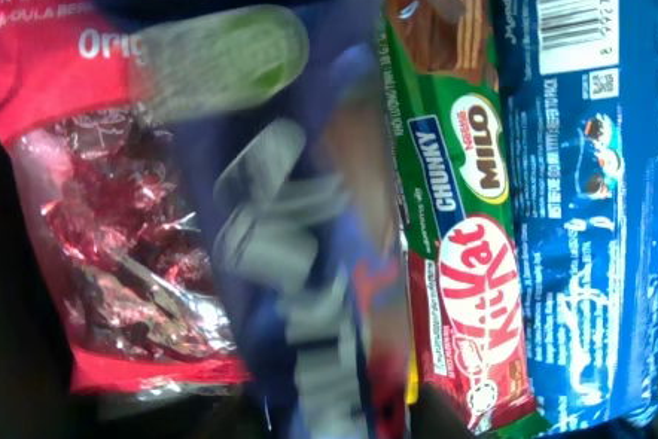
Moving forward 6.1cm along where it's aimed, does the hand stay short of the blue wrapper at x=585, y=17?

no

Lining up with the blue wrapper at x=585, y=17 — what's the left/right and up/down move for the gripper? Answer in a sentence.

I'd say 5.7cm right and 6.9cm up.

